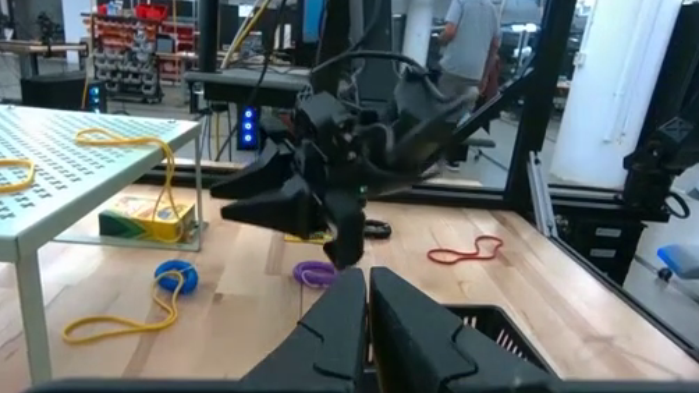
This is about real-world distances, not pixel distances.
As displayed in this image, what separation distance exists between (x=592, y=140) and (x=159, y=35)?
3.819 meters

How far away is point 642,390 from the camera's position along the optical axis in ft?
0.118

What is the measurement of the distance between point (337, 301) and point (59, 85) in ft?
15.528

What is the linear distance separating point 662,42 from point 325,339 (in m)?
4.386

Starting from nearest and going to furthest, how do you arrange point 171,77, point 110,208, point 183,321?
point 183,321, point 110,208, point 171,77

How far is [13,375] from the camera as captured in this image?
1.016 ft

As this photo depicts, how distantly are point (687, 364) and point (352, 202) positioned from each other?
0.343m

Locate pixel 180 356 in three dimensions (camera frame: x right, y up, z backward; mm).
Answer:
(-137, -129, -354)

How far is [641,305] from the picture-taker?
0.522 meters

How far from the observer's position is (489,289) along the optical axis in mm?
523

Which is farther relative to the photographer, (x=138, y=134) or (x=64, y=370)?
(x=138, y=134)

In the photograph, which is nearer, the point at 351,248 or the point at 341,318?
the point at 341,318

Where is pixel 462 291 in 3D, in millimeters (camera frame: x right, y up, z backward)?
(127, -108, -512)

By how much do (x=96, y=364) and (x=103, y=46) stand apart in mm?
4339

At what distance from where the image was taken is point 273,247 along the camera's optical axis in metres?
0.567

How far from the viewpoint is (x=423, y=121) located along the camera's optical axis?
0.403 m

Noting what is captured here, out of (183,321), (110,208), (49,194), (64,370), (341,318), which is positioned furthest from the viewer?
(110,208)

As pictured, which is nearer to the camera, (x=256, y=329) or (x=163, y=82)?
(x=256, y=329)

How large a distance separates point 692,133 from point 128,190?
0.941 meters

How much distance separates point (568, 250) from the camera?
2.187 feet

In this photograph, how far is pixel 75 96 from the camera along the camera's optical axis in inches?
156.97

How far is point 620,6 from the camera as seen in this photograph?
3510 millimetres

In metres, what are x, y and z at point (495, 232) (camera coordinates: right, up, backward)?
(0.223, -0.055, -0.706)
